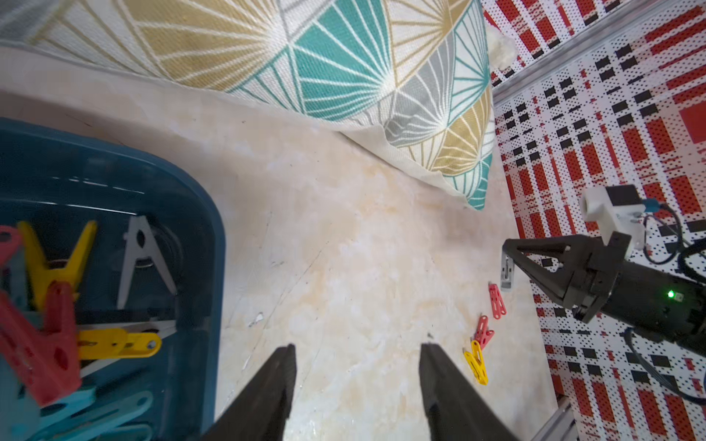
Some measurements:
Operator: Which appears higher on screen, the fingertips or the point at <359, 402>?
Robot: the fingertips
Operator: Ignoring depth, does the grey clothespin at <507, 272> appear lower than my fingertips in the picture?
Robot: no
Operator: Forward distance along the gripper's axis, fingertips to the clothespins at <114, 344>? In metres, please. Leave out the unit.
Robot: 0.028
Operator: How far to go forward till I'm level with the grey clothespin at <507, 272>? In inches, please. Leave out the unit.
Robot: 7.5
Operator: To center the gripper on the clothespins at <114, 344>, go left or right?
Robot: left
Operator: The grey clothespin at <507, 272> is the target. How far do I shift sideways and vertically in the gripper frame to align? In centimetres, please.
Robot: 19.1 right, 11.2 down
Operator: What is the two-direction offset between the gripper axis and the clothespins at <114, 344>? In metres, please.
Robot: 0.130 left, 0.028 down
